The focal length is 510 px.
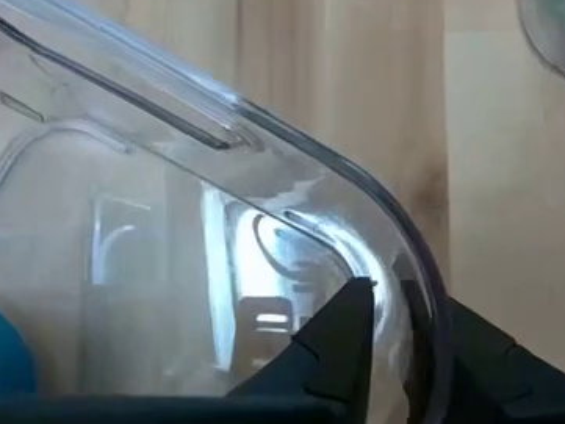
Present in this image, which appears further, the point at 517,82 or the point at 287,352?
the point at 517,82

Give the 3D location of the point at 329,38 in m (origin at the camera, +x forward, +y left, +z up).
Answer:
(0.178, -0.017, 0.061)

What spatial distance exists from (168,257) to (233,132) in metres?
0.048

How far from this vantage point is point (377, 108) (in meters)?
0.174

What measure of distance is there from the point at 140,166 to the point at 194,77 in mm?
36

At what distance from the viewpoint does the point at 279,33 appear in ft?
0.592

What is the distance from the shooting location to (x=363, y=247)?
0.171 meters

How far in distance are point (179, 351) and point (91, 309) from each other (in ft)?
0.108

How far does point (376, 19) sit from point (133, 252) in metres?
0.117

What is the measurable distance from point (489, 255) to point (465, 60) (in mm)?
69

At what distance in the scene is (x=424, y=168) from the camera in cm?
17.1

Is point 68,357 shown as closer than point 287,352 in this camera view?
No

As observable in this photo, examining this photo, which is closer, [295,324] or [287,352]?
[287,352]

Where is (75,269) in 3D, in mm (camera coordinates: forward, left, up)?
(181, 69, -20)

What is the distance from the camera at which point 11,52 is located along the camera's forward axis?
0.190m

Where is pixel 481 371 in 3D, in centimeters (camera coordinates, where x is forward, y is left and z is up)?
(6.3, -2.6, -2.1)

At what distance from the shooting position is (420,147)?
0.172 metres

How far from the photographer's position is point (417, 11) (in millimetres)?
175

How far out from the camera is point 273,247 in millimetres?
173

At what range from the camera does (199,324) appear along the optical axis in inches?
6.87

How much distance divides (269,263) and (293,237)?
1.2cm
